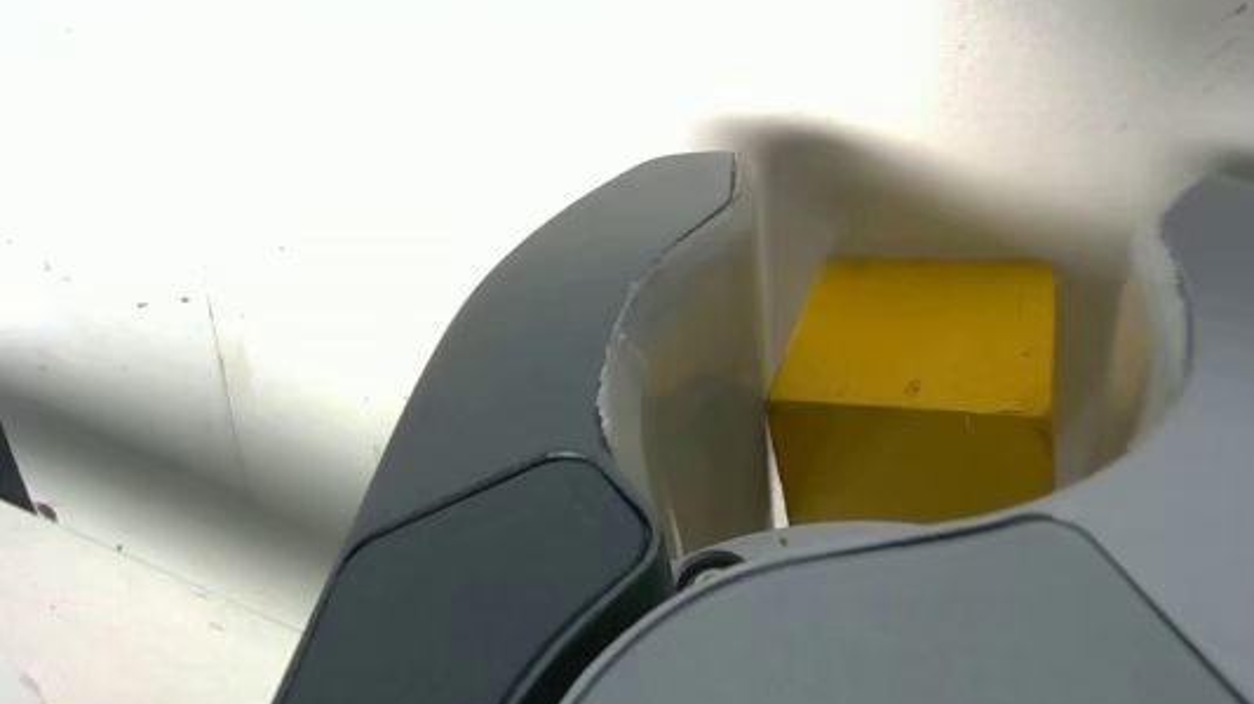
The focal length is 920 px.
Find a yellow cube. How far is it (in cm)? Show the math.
Position in the image: (909, 409)
Edge pixels: (771, 391), (1050, 391)
Size in the image = 1050 - 771 = 279 px
Actual size ≈ 3.9 cm
Depth = focal length · actual size / size in the image = 920 · 3.9 / 279 = 12.9 cm
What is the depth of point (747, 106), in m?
0.16
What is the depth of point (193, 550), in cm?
29.1
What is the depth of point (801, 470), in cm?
13.7
